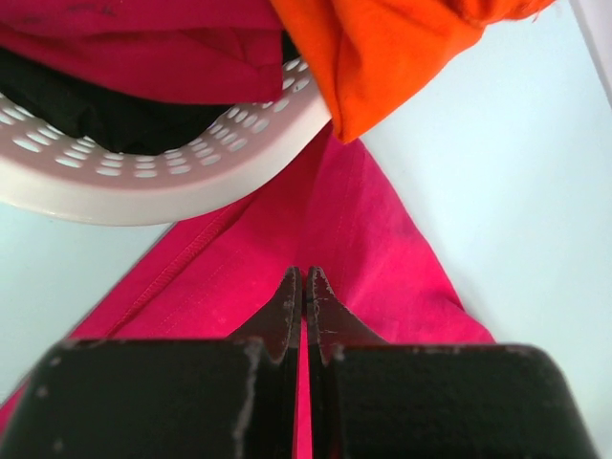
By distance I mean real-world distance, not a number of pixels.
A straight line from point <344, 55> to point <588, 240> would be 14.8 inches long.
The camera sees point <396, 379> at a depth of 1.3 inches.
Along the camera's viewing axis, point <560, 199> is 13.4 inches out.
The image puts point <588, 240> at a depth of 14.7 inches.
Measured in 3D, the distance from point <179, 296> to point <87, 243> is 2.1 inches.
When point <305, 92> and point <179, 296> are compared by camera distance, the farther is point <179, 296>.
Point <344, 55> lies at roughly 4.7 inches from the camera.
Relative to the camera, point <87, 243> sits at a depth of 7.3 inches.
